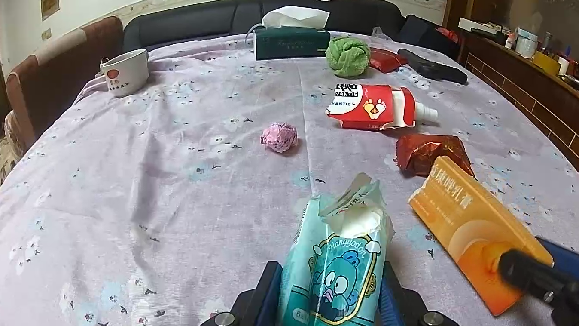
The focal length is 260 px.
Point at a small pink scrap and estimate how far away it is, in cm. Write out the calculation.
Position in the image: (279, 137)
Endpoints: (274, 150), (287, 123)
Size in pixels = √((287 − 274)² + (150 − 123)²) = 30 px
Real size ≈ 2.5 cm
Distance = focal length × real size / size in pixels = 260 × 2.5 / 30 = 21.7 cm
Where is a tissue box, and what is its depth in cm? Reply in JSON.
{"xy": [284, 42], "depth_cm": 42.1}
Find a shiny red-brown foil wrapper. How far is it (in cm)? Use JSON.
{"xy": [417, 151], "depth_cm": 20.8}
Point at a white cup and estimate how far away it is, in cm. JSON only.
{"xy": [126, 71], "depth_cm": 29.3}
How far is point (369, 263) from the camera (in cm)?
10.3
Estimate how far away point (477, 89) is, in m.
0.442
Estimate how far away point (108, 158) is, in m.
0.201
